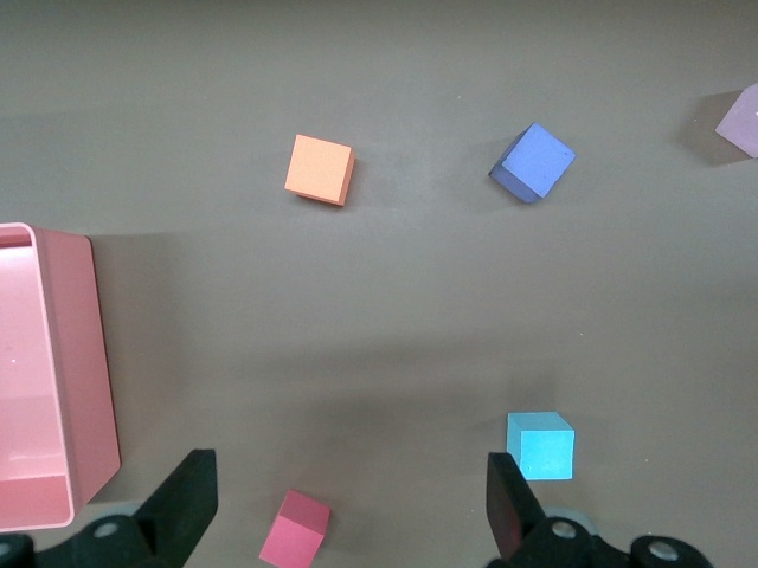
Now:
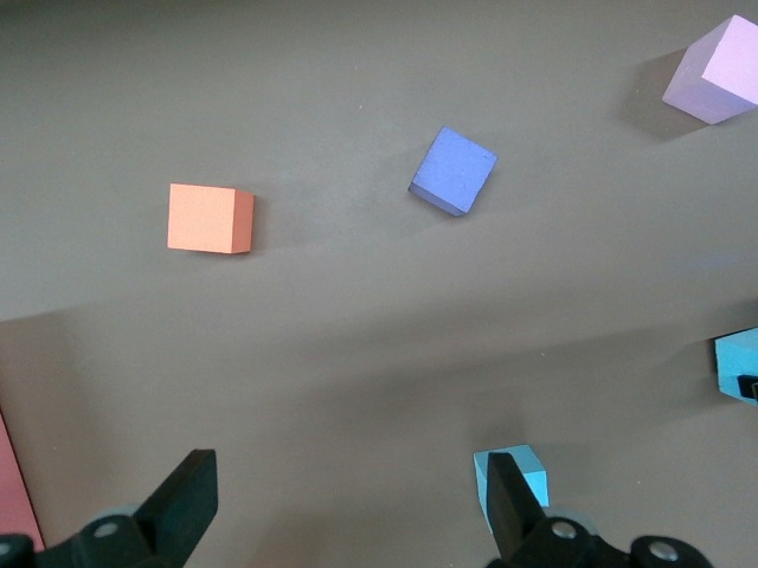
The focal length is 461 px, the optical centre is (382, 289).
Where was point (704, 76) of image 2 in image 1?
[756, 114]
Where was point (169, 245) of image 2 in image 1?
[286, 186]
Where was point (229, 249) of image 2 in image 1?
[337, 198]
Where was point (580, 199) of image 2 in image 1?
[633, 205]
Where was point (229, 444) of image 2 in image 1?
[295, 373]
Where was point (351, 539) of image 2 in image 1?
[388, 474]
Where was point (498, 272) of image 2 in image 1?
[553, 257]
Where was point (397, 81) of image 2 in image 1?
[493, 80]
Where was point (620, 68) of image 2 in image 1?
[683, 98]
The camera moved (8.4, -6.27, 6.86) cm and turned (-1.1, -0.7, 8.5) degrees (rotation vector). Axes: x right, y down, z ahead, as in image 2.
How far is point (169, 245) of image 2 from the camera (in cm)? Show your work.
In image 1: (286, 186)
Lens distortion: small
Without the rotation = (286, 186) rotated by (1.1, 0.7, -8.5) degrees = (277, 192)
Disparity in x = 277 - 169 = 108 px
Pixels from centre = 277 - 382 = -105 px
Depth = (focal length * move right - pixels from centre * move ahead) / disparity = (461 * 8.4 - (-105) * 6.86) / 108 = (3872.4 - (-720.3)) / 108 = 4592.7 / 108 = 42.5 cm
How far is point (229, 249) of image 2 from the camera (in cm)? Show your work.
In image 1: (337, 198)
Lens distortion: small
Without the rotation = (337, 198) rotated by (1.1, 0.7, -8.5) degrees = (329, 196)
Disparity in x = 329 - 229 = 100 px
Pixels from centre = 329 - 382 = -53 px
Depth = (focal length * move right - pixels from centre * move ahead) / disparity = (461 * 8.4 - (-53) * 6.86) / 100 = (3872.4 - (-363.58)) / 100 = 4235.98 / 100 = 42.4 cm
